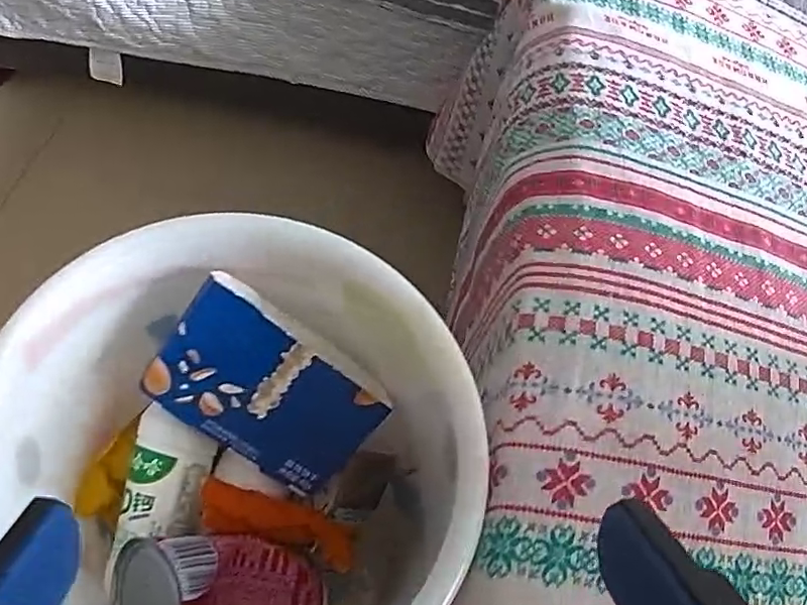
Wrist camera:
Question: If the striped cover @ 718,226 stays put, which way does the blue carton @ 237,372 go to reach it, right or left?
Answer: right

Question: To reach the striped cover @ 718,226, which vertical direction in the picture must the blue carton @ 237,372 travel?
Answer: up

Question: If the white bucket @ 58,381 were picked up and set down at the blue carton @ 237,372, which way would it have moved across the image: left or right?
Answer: right

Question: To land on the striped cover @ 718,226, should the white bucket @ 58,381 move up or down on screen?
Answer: up

